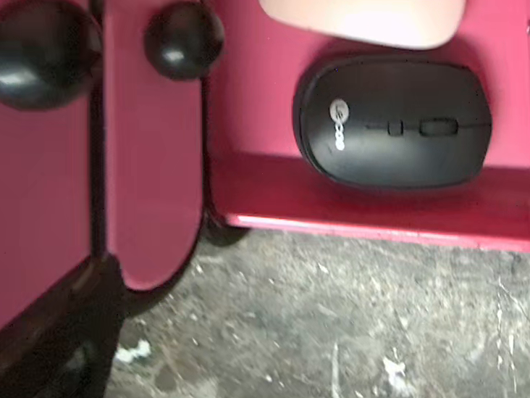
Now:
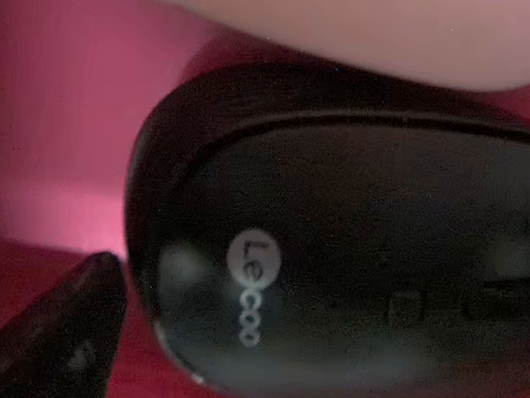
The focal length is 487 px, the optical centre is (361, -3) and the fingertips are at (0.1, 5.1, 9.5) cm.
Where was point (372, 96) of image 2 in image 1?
[379, 52]
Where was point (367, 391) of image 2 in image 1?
[386, 168]
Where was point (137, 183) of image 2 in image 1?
[296, 97]
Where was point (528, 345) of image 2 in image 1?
[455, 153]
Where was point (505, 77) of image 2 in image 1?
[424, 39]
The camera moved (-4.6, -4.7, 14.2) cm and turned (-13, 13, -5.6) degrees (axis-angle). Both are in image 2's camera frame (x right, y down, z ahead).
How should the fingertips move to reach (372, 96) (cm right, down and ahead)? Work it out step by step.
In image 1: (379, 52)
Lens distortion: small
Corrected for the turn = (379, 52) rotated by (13, -13, 5.6) degrees = (267, -63)
Disparity in y = -63 - 96 = -159 px
Pixels from centre = -63 - (-3) = -60 px
Depth = (focal length * move down - pixels from centre * move ahead) / disparity = (487 * (-4.7) - (-60) * 14.2) / (-159) = (-2288.9 - (-852)) / (-159) = -1436.9 / (-159) = 9.0 cm
Right of the camera = (x - centre x) * depth / focal length = (372 - 361) * 9.0 / 487 = 0.2 cm
Down from the camera = (y - centre y) * depth / focal length = (96 - (-3)) * 9.0 / 487 = 1.8 cm
Offset = (right, down, depth) - fingertips = (0.2, 1.8, 9.0) - (0.1, 5.1, 9.5) = (0.1, -3.3, -0.5) cm
Would closing now pinch that exact spot? no
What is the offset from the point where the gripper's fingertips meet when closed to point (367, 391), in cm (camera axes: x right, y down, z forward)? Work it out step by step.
In image 1: (386, 168)
Lens distortion: small
Corrected for the turn = (386, 168) rotated by (13, -13, 5.6) degrees = (265, 49)
Disparity in y = 49 - 391 = -342 px
Pixels from centre = 49 - (-3) = 52 px
Depth = (focal length * move down - pixels from centre * move ahead) / disparity = (487 * (-4.7) - 52 * 14.2) / (-342) = (-2288.9 - 738.4) / (-342) = -3027.3 / (-342) = 8.9 cm
Right of the camera ≈ 0.1 cm
Down from the camera ≈ 6.7 cm
Offset = (right, down, depth) - fingertips = (0.1, 6.7, 8.9) - (0.1, 5.1, 9.5) = (0.0, 1.6, -0.6) cm
Would closing now pinch that exact spot? maybe
